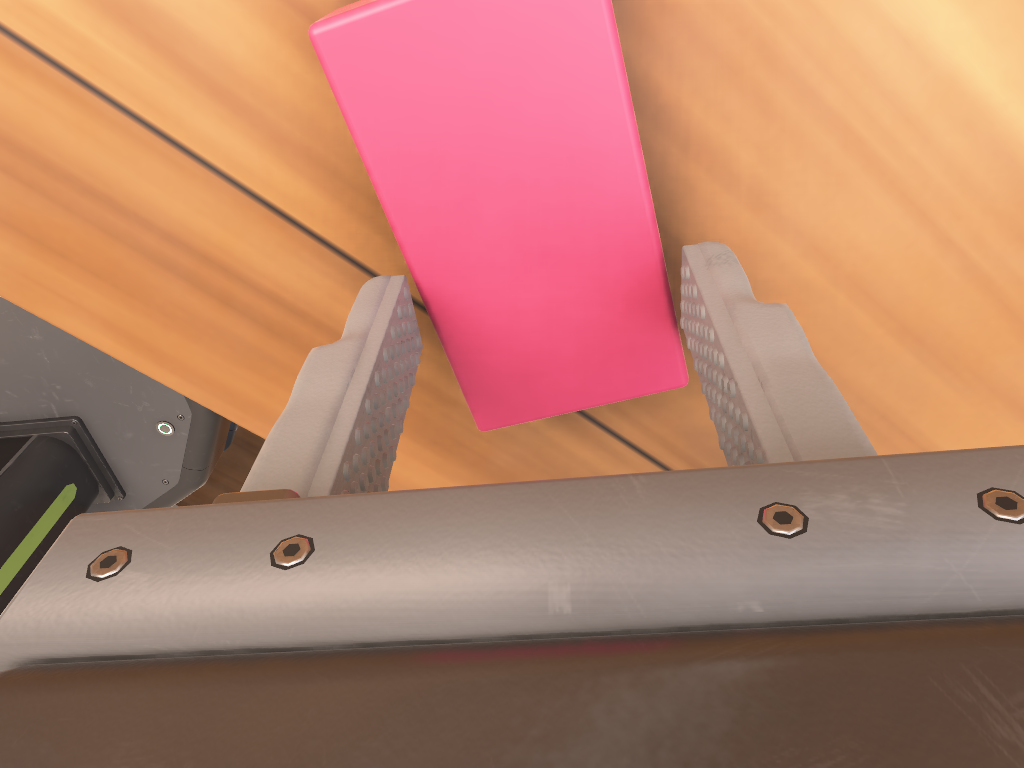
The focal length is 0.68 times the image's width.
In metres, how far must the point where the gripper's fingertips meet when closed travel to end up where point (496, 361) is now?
0.020

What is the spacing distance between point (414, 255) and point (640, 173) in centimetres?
5.1

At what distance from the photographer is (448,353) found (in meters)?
0.169

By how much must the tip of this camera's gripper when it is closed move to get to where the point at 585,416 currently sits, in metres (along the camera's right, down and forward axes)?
(0.014, 0.029, 0.043)

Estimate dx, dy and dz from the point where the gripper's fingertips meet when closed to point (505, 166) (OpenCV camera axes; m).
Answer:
(-0.009, -0.024, -0.020)

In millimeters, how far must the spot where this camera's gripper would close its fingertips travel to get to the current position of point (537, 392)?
25

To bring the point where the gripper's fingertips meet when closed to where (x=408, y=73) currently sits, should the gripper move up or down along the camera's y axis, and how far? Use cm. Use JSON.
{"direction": "up", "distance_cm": 3.9}

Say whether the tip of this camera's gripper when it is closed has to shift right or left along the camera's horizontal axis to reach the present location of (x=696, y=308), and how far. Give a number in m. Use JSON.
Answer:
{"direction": "right", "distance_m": 0.028}

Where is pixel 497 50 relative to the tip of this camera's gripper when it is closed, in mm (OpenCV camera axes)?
(-10, -42, -33)

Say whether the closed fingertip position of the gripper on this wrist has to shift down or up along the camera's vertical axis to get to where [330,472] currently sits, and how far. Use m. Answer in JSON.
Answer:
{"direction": "down", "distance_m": 0.033}

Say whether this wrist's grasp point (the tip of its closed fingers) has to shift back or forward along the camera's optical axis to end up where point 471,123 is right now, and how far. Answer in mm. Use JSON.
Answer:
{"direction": "back", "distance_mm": 25}

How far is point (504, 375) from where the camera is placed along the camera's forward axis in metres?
0.171

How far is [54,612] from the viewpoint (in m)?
0.072

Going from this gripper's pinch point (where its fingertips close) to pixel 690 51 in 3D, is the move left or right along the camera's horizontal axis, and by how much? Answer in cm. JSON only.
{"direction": "right", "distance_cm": 3.0}

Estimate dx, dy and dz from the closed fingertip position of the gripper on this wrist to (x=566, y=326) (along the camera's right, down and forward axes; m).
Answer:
(0.005, 0.006, 0.001)

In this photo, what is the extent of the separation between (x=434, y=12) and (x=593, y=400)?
9.2cm

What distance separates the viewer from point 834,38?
147mm

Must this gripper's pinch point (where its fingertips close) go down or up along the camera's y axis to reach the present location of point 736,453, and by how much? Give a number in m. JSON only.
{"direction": "down", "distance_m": 0.031}

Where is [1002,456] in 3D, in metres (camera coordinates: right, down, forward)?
(0.051, 0.007, 0.073)

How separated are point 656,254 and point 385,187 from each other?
0.194 feet
